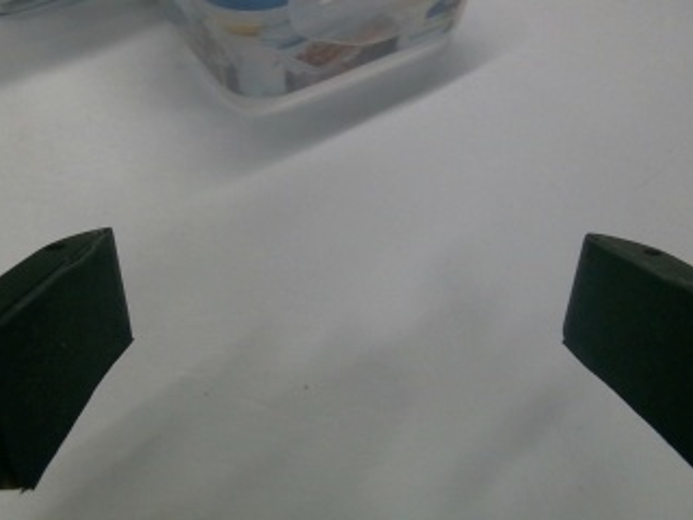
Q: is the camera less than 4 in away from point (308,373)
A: No
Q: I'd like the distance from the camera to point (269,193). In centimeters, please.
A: 15.5 cm
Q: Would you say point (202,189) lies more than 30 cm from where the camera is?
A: No
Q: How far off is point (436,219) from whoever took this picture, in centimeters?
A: 15.8 cm
